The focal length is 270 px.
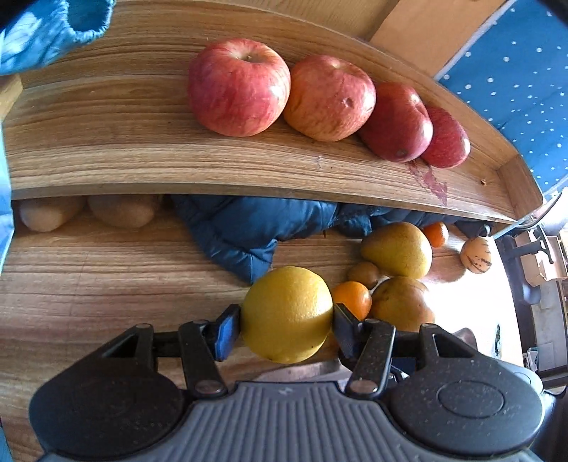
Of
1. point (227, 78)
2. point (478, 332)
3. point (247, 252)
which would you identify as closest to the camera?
point (227, 78)

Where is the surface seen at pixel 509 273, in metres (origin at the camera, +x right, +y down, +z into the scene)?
(1.334, 0.176, 1.134)

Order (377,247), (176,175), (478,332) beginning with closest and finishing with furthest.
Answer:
(176,175), (377,247), (478,332)

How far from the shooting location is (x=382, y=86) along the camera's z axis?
17.3 centimetres

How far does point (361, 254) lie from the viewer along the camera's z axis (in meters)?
0.231

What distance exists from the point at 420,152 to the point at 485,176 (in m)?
0.253

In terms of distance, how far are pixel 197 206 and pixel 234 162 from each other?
0.141 feet

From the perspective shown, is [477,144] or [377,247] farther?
[477,144]

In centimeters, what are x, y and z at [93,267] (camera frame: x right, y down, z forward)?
(-13.9, 1.7, 15.3)

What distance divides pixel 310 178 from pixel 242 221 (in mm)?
53

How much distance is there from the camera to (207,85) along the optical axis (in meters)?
0.113

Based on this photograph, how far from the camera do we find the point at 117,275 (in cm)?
15.9

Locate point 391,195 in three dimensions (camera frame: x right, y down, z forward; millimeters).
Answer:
(85, -39, 198)

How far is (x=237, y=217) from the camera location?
17.0cm

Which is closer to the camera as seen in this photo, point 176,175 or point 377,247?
point 176,175

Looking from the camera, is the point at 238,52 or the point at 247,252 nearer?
the point at 238,52

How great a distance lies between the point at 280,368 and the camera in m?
0.169

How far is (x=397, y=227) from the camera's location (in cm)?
22.0

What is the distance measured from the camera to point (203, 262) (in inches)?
7.43

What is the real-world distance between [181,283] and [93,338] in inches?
3.10

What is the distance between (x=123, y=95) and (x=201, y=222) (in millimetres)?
113

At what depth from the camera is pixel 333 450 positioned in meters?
0.040

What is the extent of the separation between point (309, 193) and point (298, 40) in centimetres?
12.0
